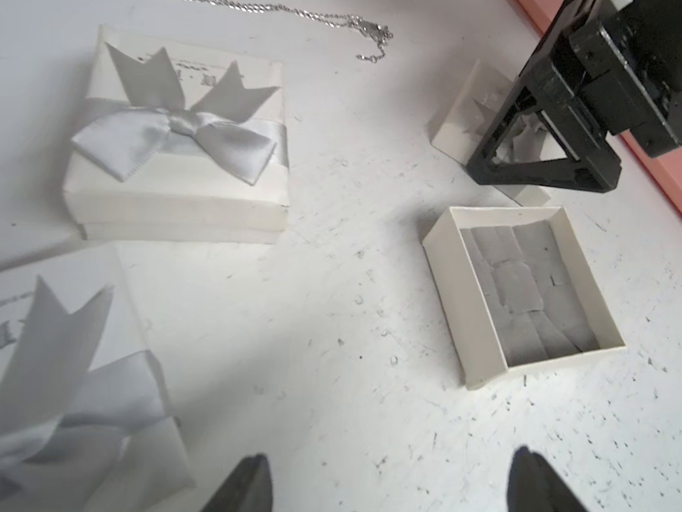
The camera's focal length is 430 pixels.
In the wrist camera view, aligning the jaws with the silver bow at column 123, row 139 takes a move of 91 millimeters left and 46 millimeters up.
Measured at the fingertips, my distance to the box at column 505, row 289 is 121 millimeters.
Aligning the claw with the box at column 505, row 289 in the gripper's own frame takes 54 millimeters right and 28 millimeters down.
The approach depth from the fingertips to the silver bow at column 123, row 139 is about 82 millimeters.
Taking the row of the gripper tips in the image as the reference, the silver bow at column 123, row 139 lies above it.
